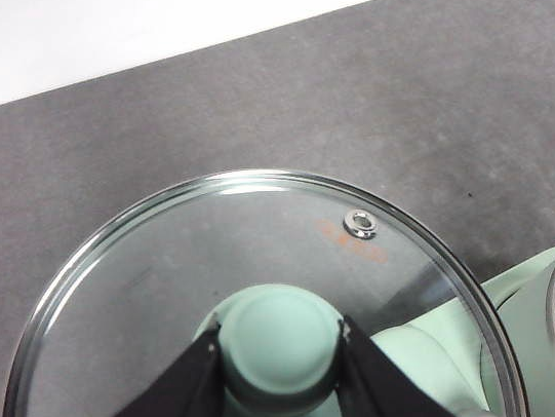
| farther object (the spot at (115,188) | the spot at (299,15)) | the spot at (299,15) |
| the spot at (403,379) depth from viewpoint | 8.7 cm |
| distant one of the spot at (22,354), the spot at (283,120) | the spot at (283,120) |
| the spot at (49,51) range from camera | 44.4 cm |
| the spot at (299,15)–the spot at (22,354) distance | 51.9 cm |
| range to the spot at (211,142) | 46.3 cm |
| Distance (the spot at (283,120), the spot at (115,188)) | 18.0 cm |
